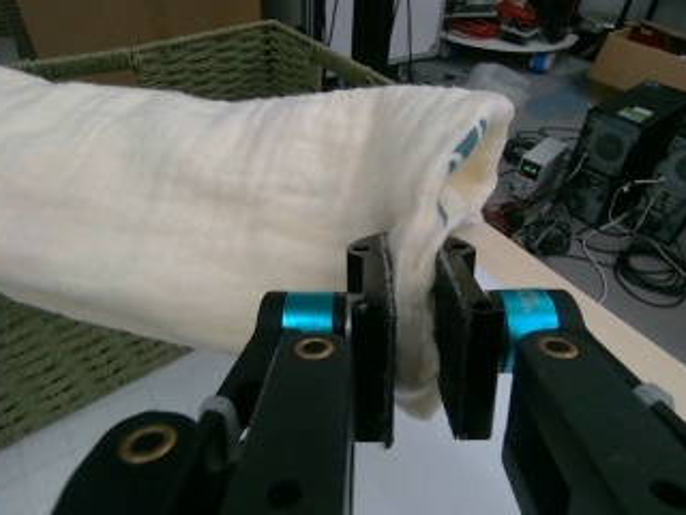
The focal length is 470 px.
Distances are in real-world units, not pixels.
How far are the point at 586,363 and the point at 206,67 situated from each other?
1.588 ft

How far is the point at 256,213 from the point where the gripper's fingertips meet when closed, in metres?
0.045

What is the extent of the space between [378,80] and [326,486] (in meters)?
0.370

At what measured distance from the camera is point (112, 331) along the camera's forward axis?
26.5 centimetres

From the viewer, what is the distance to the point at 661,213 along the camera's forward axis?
1.405 meters

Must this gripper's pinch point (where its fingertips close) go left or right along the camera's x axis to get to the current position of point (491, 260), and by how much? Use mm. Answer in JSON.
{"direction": "right", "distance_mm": 120}

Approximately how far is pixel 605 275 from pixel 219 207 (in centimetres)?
145.8

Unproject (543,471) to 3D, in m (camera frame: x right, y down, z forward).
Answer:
(0.027, 0.029, 0.061)

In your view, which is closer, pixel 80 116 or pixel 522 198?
pixel 80 116

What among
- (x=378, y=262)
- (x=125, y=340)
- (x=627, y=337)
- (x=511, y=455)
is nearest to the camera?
(x=511, y=455)

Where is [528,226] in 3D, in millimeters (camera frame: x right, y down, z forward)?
(590, -99, 1461)

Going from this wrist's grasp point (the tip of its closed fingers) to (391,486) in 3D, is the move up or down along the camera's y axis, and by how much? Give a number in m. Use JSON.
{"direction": "down", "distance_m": 0.118}

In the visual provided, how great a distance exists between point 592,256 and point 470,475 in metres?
1.343

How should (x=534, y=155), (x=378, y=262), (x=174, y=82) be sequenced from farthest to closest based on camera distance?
(x=534, y=155) → (x=174, y=82) → (x=378, y=262)

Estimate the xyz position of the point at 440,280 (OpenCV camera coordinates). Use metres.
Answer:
(0.019, 0.004, 0.092)

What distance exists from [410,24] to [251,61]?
1.845m

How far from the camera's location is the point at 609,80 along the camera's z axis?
7.109 ft

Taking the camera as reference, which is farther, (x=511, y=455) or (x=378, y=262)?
(x=378, y=262)

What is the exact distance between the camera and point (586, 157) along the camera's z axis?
55.94 inches

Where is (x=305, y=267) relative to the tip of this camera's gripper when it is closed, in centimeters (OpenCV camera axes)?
(-2.3, -0.6, 1.9)

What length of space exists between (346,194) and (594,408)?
3.26 inches

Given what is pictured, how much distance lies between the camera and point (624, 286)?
4.298 ft

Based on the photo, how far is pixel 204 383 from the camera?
30.0cm

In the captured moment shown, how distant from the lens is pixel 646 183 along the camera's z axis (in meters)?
1.366

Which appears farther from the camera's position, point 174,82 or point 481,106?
point 174,82

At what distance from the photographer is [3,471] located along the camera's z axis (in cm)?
25.7

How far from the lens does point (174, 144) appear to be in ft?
0.439
